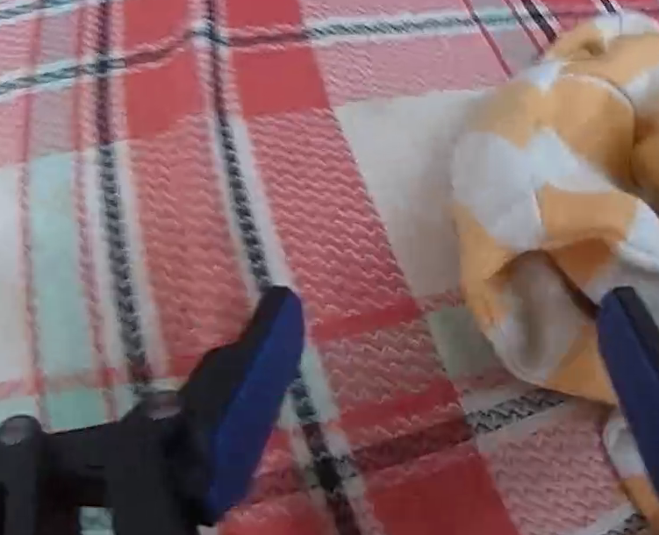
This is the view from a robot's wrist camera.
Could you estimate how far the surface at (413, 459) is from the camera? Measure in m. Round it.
I'd estimate 0.14 m.
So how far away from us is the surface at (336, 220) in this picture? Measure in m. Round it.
0.17 m, roughly.
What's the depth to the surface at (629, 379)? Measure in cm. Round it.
Depth: 9 cm.
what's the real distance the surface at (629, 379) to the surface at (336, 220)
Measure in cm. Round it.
About 10 cm apart.
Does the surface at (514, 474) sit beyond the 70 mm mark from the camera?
Yes.
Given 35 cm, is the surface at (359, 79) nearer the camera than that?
Yes.
